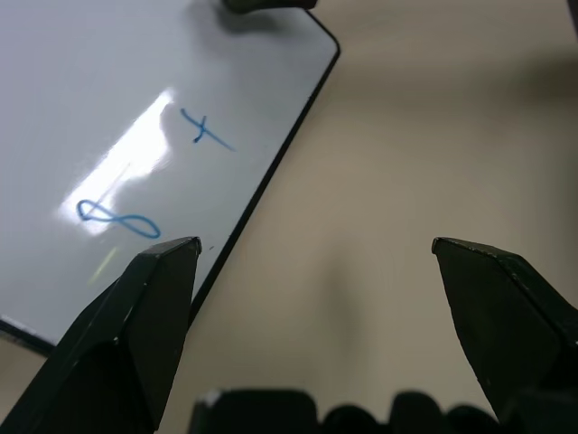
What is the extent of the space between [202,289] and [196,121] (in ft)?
0.29

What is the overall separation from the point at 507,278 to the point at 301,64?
0.706 feet

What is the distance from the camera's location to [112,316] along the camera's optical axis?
0.06 metres

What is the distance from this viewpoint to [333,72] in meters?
0.28

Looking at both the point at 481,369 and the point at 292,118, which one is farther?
the point at 292,118

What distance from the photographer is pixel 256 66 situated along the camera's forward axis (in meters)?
0.22

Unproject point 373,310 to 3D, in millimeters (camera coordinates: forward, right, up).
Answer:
(162, 38, -42)

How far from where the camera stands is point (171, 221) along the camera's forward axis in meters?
0.17

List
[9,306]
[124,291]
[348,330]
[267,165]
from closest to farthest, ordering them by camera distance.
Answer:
[124,291] < [9,306] < [348,330] < [267,165]

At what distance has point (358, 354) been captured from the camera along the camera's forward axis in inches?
5.91

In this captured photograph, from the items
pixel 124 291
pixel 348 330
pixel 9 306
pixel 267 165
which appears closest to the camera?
pixel 124 291

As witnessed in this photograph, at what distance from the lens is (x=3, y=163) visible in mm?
135

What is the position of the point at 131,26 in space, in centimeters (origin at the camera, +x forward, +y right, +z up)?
(18.3, -8.2, 10.0)

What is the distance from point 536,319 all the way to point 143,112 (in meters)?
0.17

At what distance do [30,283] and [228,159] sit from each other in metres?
0.10

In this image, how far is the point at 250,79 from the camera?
0.712ft

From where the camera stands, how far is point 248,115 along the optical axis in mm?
208

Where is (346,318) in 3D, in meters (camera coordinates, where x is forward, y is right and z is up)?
(0.161, 0.026, -0.045)

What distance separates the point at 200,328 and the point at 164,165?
3.09 inches

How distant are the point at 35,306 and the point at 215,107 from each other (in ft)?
0.42

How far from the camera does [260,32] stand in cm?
23.4
